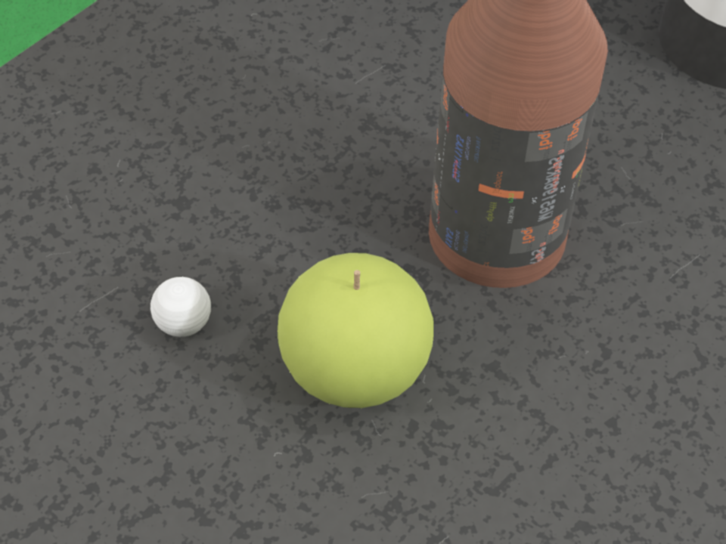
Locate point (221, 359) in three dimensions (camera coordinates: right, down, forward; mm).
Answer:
(-62, 38, 607)

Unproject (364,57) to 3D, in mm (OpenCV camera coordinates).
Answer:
(1, -112, 723)

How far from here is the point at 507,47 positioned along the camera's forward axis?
530 millimetres

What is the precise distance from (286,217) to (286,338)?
4.18 inches

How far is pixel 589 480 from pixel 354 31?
286 mm

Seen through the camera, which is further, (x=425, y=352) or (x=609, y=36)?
(x=609, y=36)

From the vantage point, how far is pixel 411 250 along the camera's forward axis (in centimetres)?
64.6

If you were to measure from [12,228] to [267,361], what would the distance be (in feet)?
0.468

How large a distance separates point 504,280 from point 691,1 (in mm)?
181

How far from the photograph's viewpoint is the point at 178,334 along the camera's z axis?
23.69 inches

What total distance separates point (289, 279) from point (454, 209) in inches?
3.33

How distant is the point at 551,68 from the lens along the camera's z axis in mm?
532

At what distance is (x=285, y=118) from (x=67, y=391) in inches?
7.29

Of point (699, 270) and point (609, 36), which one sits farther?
point (609, 36)

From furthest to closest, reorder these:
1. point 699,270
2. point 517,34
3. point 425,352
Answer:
point 699,270
point 425,352
point 517,34

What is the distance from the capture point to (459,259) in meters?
0.628

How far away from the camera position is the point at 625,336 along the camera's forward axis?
2.029 feet

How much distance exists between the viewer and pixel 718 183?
0.674 metres

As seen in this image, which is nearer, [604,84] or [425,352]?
[425,352]

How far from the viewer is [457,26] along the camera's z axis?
550 mm

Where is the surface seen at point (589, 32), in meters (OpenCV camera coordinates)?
(0.088, -0.093, 0.539)

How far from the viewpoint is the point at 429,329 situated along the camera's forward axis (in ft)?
1.867

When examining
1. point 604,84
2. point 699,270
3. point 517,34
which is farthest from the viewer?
point 604,84
